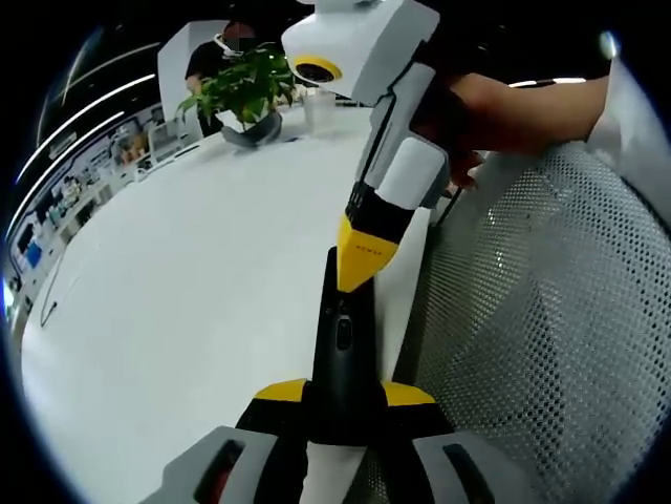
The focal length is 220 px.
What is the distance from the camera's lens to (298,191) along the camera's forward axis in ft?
0.956

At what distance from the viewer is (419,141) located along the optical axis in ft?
0.269

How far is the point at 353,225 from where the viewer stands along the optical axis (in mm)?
113

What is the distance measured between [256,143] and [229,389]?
57.7 cm

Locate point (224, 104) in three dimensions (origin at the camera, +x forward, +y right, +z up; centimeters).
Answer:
(40.4, -33.1, 45.0)

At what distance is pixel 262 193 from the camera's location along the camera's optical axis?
294 mm

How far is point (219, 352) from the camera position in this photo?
13.6cm

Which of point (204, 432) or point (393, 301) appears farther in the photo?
point (393, 301)

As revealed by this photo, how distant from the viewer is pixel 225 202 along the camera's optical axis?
0.285 m

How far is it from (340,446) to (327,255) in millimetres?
144

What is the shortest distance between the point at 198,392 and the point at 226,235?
17.4 cm

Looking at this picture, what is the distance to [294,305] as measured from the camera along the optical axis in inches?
6.53

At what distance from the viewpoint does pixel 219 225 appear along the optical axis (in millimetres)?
243

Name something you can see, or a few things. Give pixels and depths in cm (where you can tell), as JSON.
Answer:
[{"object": "potted green plant", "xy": [243, 88]}, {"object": "grey mesh chair", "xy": [545, 326]}, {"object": "slim black remote control", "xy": [342, 334], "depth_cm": 13.4}, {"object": "clear cup", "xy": [318, 113]}, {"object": "white table", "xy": [178, 285], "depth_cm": 17.8}]

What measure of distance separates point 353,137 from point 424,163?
526 mm

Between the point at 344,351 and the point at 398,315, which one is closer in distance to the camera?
the point at 344,351

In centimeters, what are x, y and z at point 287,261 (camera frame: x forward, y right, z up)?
(19.7, -5.4, 0.8)
